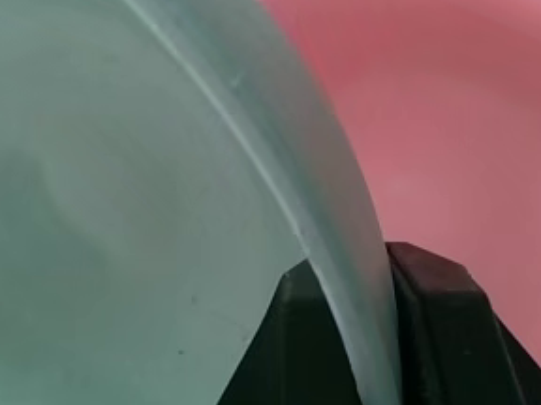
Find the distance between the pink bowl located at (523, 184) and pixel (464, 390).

5.3 in

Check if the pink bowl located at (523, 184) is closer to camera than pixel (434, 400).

no

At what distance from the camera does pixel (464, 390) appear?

2.5 in

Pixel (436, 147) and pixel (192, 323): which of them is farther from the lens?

pixel (436, 147)

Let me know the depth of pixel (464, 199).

7.7 in

